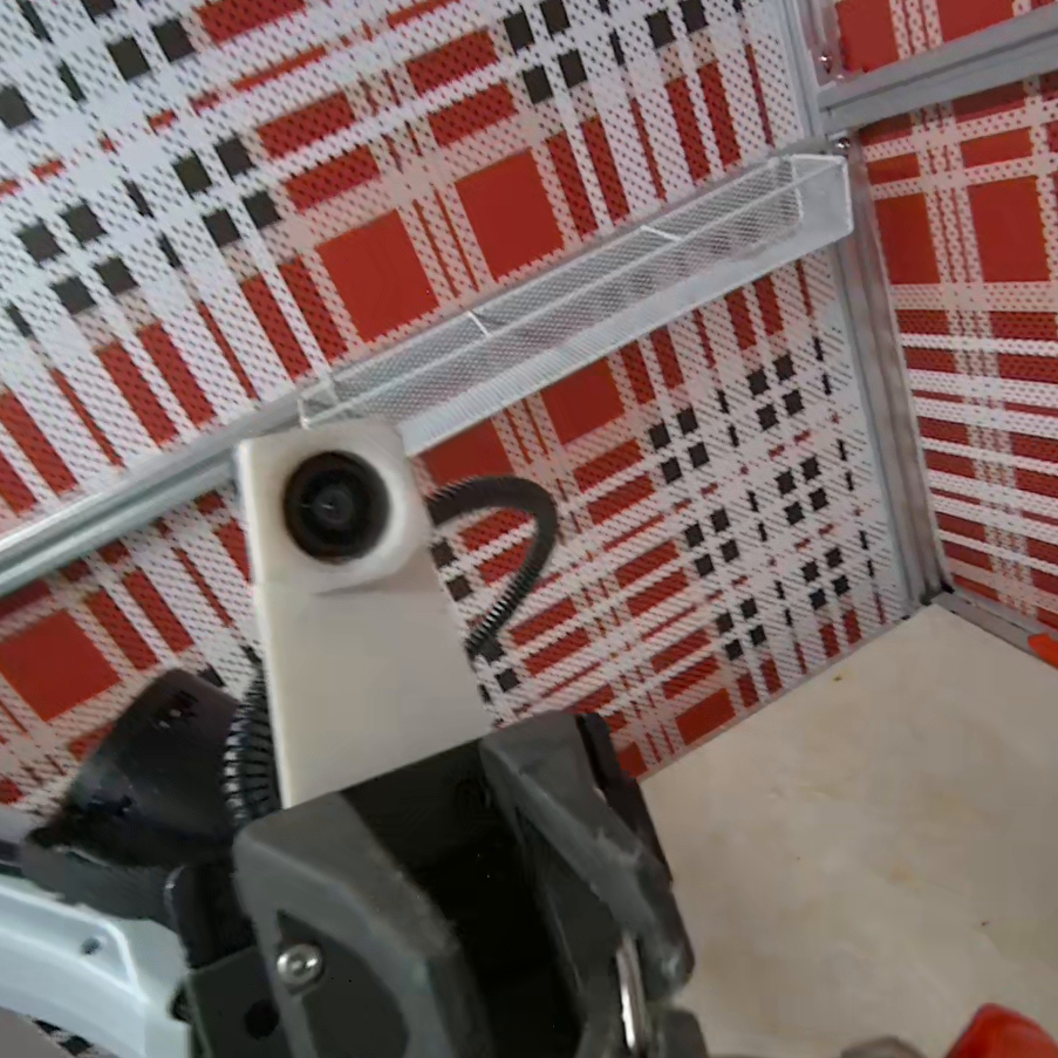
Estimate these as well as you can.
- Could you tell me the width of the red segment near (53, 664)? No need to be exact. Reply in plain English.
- A grasp on the red segment near (53, 664) requires a jaw opening of about 7cm.
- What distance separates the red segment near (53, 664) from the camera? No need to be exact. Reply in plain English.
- From the viewpoint of this photo, the red segment near (53, 664) is 63cm away.
